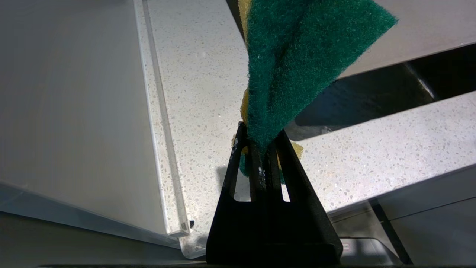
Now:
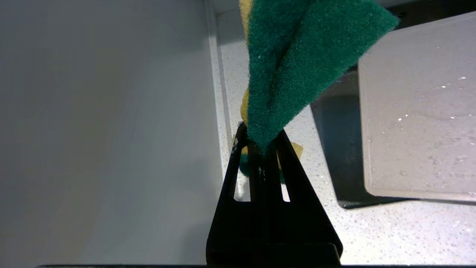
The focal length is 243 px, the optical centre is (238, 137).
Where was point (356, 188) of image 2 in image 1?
[302, 121]
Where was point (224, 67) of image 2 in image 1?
[152, 20]
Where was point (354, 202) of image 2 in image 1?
[302, 133]
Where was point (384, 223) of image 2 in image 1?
[335, 148]
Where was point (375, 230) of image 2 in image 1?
[327, 156]
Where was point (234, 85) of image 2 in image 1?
[164, 35]
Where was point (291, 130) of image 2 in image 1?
[229, 71]
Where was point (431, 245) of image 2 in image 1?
[382, 162]
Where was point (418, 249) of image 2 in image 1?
[371, 169]
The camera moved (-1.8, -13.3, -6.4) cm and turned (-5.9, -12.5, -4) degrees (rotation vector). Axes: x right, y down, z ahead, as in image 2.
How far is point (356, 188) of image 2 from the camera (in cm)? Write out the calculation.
In image 1: (302, 121)
Lens distortion: small
With the camera's turn undone = (302, 121) rotated by (5.9, 12.5, 4) degrees = (366, 100)
Parallax in y = 100 - 188 = -88 px
Pixels from centre = 100 - 137 = -37 px
Depth = (focal length * move down - pixels from centre * move ahead) / parallax = (243 * (-13.3) - (-37) * (-6.4)) / (-88) = (-3231.9 - 236.8) / (-88) = -3468.7 / (-88) = 39.4 cm
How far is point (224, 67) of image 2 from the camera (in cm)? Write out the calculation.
In image 1: (152, 20)
Lens distortion: small
With the camera's turn undone = (152, 20) rotated by (5.9, 12.5, 4) degrees = (214, -10)
Parallax in y = -10 - 67 = -77 px
Pixels from centre = -10 - 137 = -147 px
Depth = (focal length * move down - pixels from centre * move ahead) / parallax = (243 * (-13.3) - (-147) * (-6.4)) / (-77) = (-3231.9 - 940.8) / (-77) = -4172.7 / (-77) = 54.2 cm
